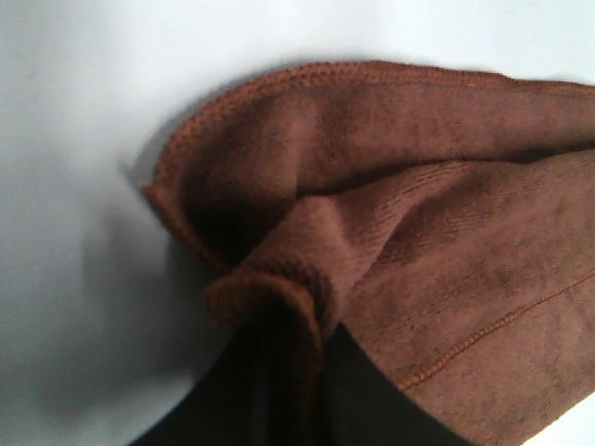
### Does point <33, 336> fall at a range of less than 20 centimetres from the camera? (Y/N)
Y

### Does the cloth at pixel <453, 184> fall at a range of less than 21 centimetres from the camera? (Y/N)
Y

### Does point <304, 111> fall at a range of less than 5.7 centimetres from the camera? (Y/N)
N

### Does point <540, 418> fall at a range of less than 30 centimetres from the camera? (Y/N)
Y

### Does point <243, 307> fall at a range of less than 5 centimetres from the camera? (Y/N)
N

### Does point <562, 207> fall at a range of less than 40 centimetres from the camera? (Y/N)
Y

